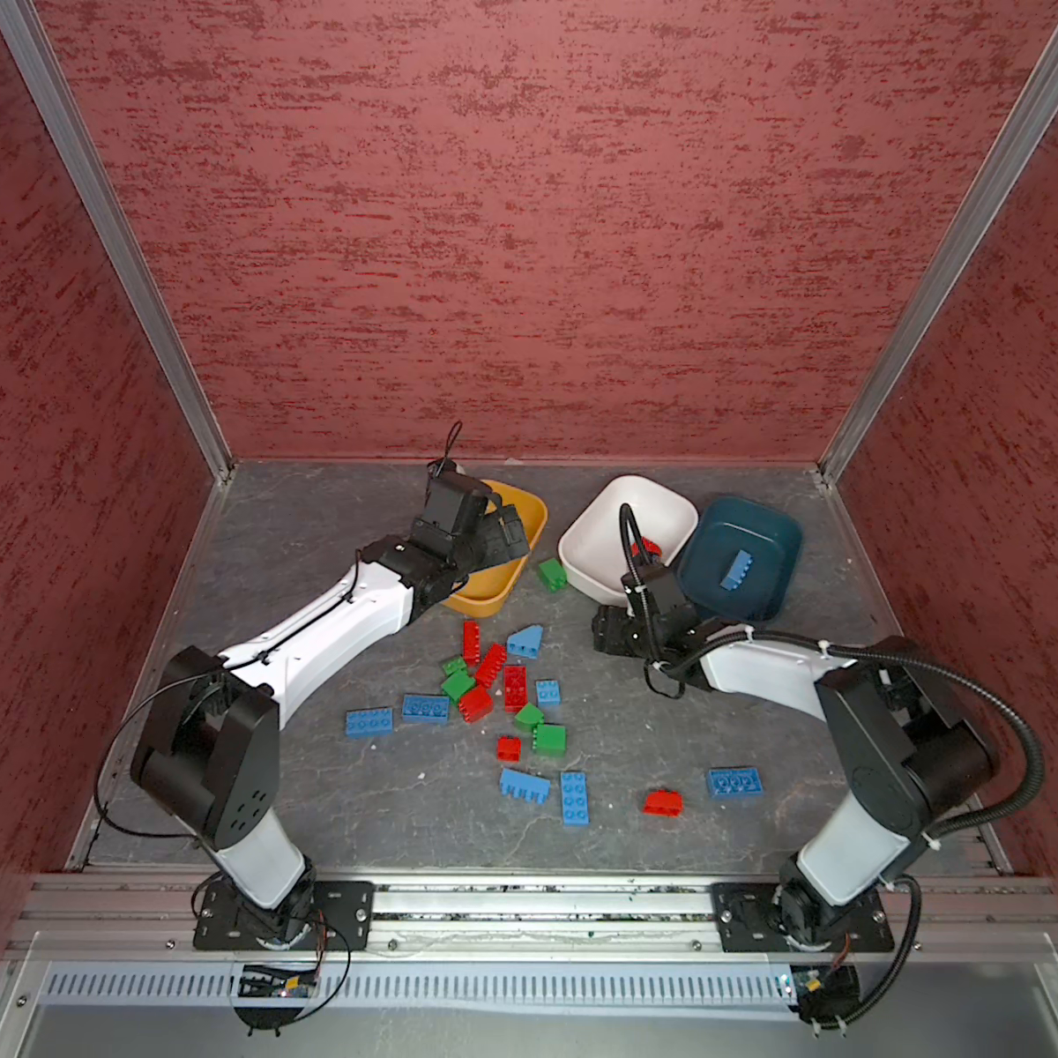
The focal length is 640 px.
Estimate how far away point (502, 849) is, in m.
0.810
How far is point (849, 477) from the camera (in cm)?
123.5
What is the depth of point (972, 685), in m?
0.447
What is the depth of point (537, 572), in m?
1.066
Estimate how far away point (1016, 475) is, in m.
0.831
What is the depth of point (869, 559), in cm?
115.9
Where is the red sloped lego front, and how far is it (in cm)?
(668, 803), 83.7 cm
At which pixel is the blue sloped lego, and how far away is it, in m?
(527, 643), 0.970 m
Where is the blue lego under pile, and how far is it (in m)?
(419, 708), 0.912 m
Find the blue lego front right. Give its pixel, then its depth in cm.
(724, 783), 84.4 cm
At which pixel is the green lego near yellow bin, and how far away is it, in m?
(552, 573), 1.051 m
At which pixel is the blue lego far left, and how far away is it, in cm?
(360, 722), 90.1 cm
